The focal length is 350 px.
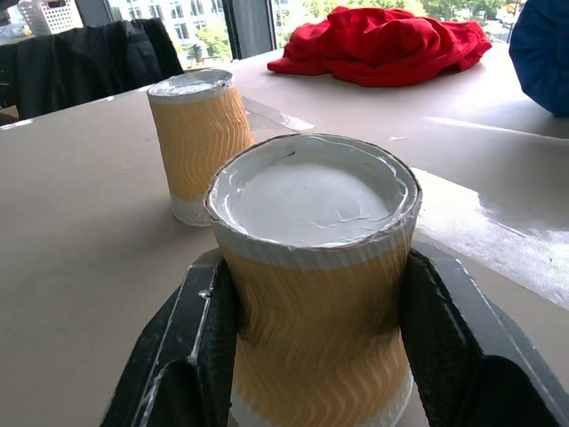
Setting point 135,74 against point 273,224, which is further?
point 135,74

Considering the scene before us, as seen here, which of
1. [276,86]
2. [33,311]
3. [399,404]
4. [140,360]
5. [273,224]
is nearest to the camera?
[140,360]

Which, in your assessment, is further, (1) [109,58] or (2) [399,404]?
(1) [109,58]

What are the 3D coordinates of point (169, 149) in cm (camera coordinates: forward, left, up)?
(21.6, 6.8, 3.9)

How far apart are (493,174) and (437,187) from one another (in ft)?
0.14

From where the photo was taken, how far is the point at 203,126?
20.3 cm

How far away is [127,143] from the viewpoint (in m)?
0.38

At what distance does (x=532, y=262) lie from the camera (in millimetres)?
174

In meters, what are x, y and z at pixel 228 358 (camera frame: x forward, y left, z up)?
(0.082, 0.012, -0.034)

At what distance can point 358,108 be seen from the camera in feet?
1.24

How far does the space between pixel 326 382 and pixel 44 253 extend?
0.737 ft

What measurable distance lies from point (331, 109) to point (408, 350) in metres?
0.34

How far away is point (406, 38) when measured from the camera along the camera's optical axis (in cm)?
39.7

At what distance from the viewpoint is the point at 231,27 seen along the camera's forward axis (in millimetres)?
962

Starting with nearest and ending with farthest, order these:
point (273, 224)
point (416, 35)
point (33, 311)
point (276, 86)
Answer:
point (273, 224), point (33, 311), point (416, 35), point (276, 86)

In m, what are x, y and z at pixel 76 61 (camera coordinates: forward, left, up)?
(0.892, 0.521, 0.390)

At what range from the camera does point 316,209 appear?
3.45 inches

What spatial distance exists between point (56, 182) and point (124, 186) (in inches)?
3.03

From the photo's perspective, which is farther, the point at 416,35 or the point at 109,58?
the point at 109,58

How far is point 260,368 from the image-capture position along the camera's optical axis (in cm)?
9.2

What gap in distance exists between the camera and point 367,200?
0.290 ft

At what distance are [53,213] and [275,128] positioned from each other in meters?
0.21

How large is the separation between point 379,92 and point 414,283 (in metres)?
0.37
